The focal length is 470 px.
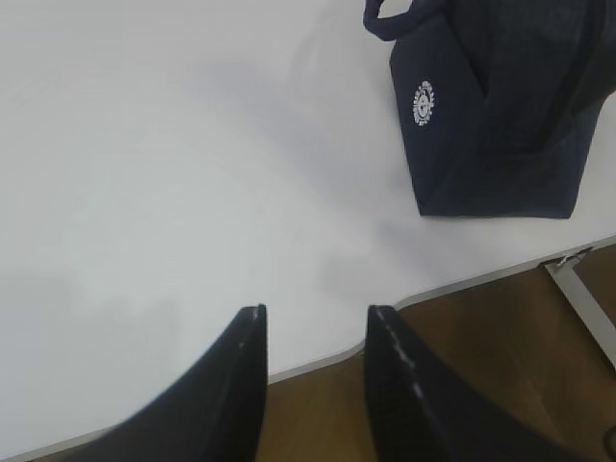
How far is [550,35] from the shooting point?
0.255 m

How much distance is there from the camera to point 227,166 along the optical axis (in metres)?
0.418

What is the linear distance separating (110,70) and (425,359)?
1.645 ft

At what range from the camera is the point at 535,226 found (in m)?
0.374

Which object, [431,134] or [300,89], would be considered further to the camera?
[300,89]

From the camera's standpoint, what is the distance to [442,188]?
1.140ft

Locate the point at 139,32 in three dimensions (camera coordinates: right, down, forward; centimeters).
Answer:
(-19.1, -20.7, 54.0)

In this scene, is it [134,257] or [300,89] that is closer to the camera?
[134,257]

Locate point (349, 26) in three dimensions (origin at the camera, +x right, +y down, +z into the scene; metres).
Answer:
(0.047, -0.215, 0.541)

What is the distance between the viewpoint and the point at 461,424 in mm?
69

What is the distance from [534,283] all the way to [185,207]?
38.96 inches

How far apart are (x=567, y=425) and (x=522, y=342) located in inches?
7.01

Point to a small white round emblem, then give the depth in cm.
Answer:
[425,102], 36.3 cm

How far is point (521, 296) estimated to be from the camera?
3.645 ft

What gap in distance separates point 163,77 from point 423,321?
0.812 m

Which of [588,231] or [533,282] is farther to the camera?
[533,282]

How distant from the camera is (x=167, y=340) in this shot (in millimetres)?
325

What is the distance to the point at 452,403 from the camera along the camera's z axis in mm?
75
